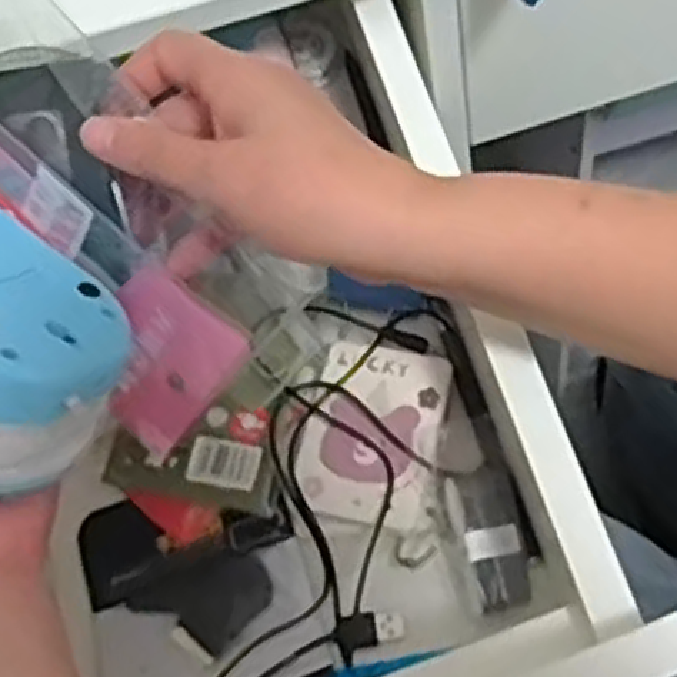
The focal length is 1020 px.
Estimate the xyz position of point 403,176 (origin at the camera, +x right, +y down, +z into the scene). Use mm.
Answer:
(22, -56, 349)

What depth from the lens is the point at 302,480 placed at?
0.482 meters

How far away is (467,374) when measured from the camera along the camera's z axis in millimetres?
484

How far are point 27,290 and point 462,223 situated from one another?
151 mm

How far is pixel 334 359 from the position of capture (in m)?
0.503

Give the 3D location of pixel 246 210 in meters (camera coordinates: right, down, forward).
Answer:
(-0.030, -0.043, 0.344)

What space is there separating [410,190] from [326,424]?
17.1cm

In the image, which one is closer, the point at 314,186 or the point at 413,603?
the point at 314,186

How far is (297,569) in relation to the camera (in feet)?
1.591

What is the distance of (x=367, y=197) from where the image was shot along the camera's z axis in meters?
0.344

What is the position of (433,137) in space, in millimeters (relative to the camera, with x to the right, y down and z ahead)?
(44, -92, 463)

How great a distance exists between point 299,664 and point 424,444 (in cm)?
10.9

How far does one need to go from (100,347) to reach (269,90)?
105 millimetres

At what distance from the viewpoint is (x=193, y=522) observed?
496 mm

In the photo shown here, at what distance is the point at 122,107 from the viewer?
386 millimetres

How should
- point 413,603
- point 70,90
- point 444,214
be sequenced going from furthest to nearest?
1. point 413,603
2. point 70,90
3. point 444,214

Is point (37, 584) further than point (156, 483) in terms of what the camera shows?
No

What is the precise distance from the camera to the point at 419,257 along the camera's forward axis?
343 millimetres

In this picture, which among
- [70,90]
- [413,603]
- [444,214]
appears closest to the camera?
[444,214]

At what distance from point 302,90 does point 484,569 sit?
22.3 centimetres

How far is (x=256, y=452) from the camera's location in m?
0.499

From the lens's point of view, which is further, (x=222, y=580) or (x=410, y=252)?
(x=222, y=580)

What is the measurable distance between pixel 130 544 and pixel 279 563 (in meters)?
0.072
